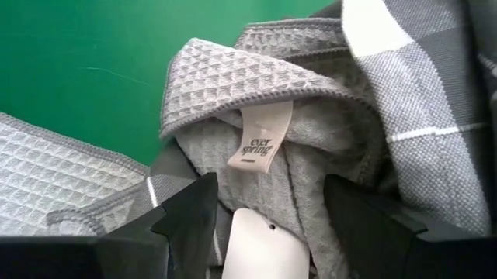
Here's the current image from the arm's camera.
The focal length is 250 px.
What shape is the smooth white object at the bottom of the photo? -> Rectangular with rounded corners
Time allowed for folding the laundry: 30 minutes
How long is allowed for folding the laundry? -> The time allowed for folding the laundry is 30 minutes.
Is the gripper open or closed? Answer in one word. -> Open
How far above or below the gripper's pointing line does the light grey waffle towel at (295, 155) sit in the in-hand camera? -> 1 centimetre up
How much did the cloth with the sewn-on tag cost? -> I can't tell what it cost from the photo.
